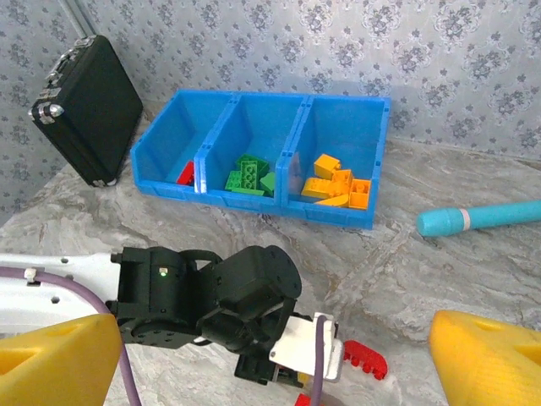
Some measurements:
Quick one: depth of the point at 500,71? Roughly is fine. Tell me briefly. About 536mm from the camera.
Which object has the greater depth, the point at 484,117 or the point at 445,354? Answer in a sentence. It would be the point at 484,117.
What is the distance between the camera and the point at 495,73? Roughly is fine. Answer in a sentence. The depth is 540mm.
